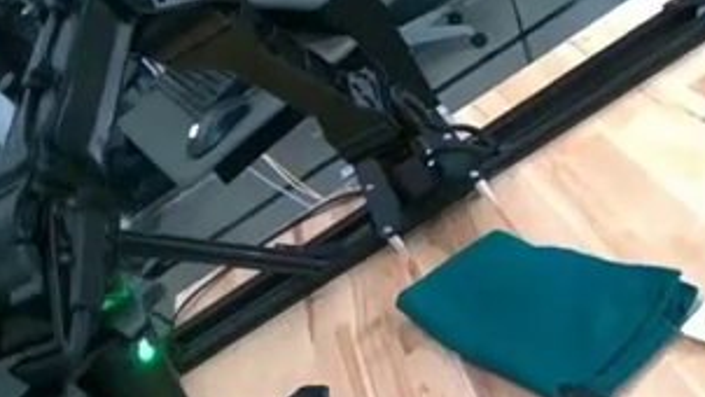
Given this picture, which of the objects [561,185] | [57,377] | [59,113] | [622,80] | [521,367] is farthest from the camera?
[622,80]

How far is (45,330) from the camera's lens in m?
0.326

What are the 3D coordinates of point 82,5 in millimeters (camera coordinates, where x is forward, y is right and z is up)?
(443, -150, 106)

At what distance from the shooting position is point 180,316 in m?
0.956

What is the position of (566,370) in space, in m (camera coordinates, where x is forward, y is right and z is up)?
(0.532, 0.154, -0.124)

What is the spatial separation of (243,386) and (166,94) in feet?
3.067

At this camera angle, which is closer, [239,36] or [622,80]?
[239,36]

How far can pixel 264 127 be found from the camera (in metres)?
1.210

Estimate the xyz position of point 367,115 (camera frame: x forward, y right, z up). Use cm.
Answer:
(72.6, 1.5, 7.6)

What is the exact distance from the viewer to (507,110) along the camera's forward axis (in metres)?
0.888

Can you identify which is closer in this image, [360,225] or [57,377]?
[57,377]

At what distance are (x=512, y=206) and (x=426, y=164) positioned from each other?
10.7 centimetres

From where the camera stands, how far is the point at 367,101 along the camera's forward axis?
2.386 ft

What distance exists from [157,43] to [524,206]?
14.84 inches

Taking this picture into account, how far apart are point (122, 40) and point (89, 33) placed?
24 mm

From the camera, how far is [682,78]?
75.3 centimetres

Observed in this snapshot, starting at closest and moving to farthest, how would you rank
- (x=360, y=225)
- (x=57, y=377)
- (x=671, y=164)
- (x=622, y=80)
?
1. (x=57, y=377)
2. (x=671, y=164)
3. (x=622, y=80)
4. (x=360, y=225)

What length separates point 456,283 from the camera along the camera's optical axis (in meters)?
0.676

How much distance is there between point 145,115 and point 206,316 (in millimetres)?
793

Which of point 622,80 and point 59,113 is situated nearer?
point 59,113

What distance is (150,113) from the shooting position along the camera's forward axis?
1.568m

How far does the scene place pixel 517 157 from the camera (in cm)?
80.7

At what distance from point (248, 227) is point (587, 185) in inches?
99.08
